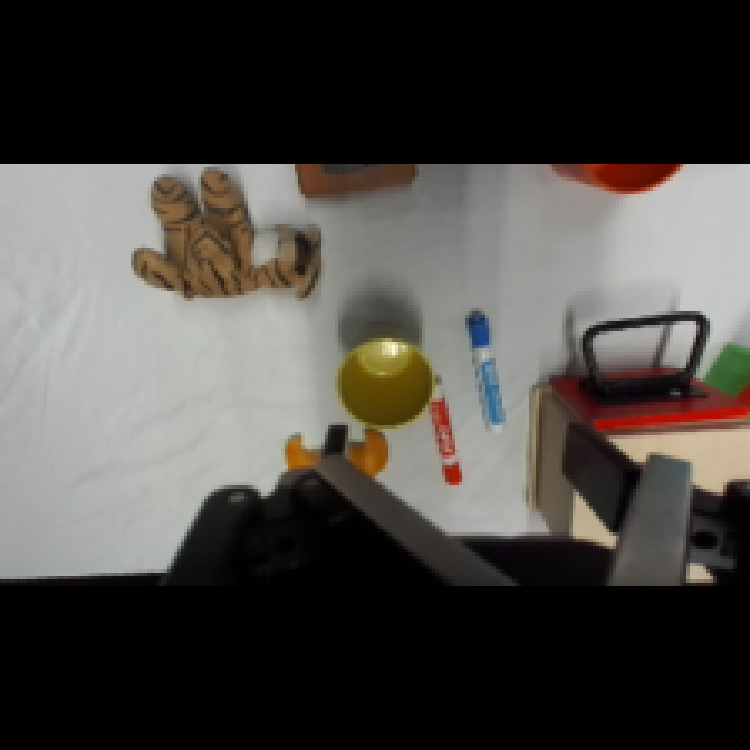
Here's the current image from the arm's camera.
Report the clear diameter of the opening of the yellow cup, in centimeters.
6.7

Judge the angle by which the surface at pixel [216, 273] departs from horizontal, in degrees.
28

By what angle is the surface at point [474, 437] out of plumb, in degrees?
90

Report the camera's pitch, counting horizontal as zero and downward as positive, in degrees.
69

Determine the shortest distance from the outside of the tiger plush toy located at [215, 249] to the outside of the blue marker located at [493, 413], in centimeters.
13.7

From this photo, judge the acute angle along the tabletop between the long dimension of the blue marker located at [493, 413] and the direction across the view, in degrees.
74

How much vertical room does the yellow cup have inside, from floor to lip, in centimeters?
6.6

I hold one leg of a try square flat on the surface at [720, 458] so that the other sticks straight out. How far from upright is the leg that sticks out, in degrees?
3

